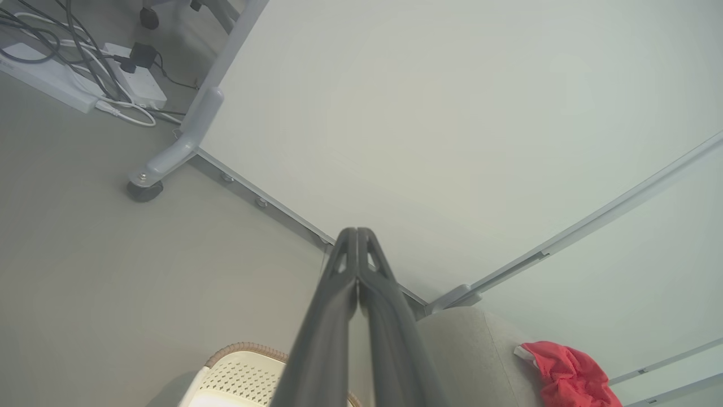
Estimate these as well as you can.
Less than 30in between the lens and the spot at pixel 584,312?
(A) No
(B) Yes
(A)
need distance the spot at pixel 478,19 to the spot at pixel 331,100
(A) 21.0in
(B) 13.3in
(B)
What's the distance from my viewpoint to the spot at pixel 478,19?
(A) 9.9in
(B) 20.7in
(B)
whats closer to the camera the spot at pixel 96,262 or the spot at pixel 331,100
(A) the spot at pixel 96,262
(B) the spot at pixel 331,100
(A)
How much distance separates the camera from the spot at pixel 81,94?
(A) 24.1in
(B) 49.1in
(A)
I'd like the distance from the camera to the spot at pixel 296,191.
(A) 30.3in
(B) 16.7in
(A)
